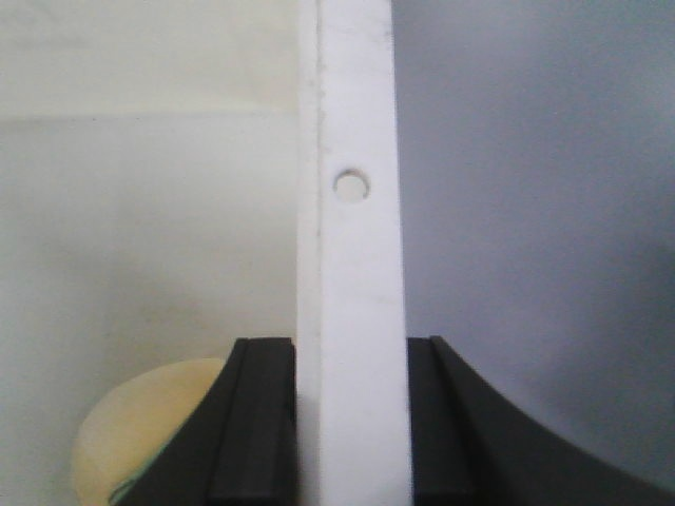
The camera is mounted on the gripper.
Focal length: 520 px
For the spot at pixel (x=131, y=253) versus the spot at pixel (x=203, y=484), the deeper object is the spot at pixel (x=131, y=253).
The direct distance between the spot at pixel (x=374, y=330) and the spot at pixel (x=203, y=484) works out to 36 mm.
Of the spot at pixel (x=336, y=92) and the spot at pixel (x=127, y=485), the more remote from the camera is the spot at pixel (x=127, y=485).
